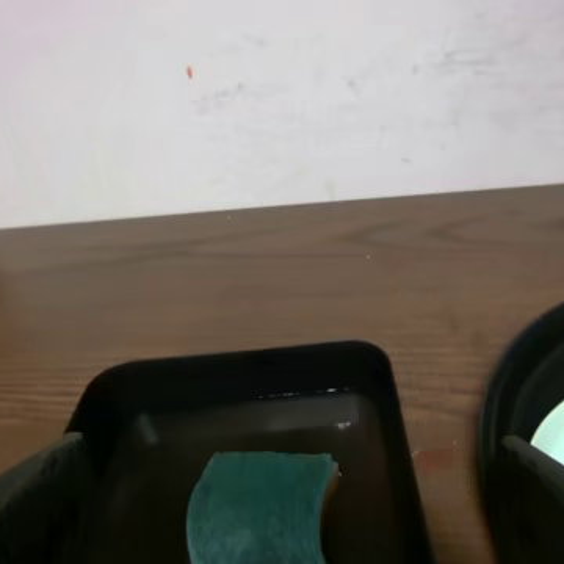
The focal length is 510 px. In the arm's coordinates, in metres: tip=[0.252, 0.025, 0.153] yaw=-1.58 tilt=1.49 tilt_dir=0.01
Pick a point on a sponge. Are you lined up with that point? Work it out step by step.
Sponge: at (262, 491)
Spot straight below the gripper: below the image
Error right in the image ~ -0.032 m
Error up in the image ~ 0.096 m
Image right, in the arm's axes = (cos(yaw), sin(yaw)) = (cos(-1.58), sin(-1.58)) = (-0.009, -1.000)
Image up, in the arm's axes = (-sin(yaw), cos(yaw)) = (1.000, -0.009)
Move = error right * image right + error up * image up = -0.032 * (-0.009, -1.000) + 0.096 * (1.000, -0.009) = (0.096, 0.031) m
Goal = tip + move = (0.252, 0.025) + (0.096, 0.031) = (0.348, 0.056) m
Length of the move = sqrt(0.096**2 + 0.031**2) = 0.101 m
Lined up (within 0.02 m)? 0.101 >= 0.02, so no
